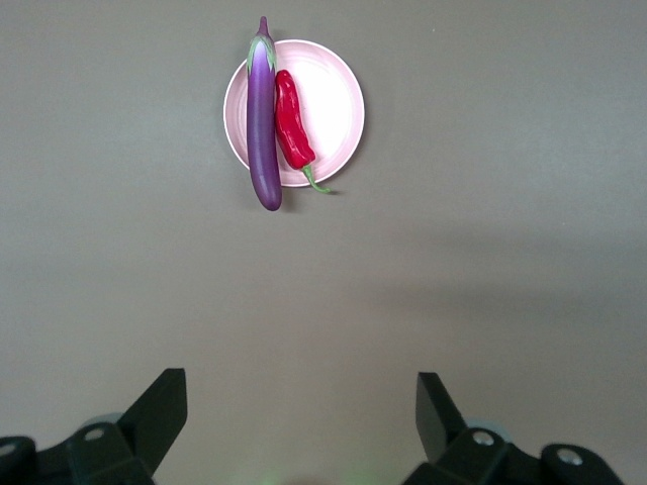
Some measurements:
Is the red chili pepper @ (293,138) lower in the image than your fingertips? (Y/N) N.
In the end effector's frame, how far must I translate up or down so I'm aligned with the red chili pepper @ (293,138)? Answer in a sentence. In gripper coordinates, the vertical correction needed to align with the red chili pepper @ (293,138) is 17.6 cm up.
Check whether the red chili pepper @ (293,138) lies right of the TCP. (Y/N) N
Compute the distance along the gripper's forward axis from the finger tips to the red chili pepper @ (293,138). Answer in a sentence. Counting only the direction the gripper points, the red chili pepper @ (293,138) is ahead of the jaw tips by 38.6 cm.
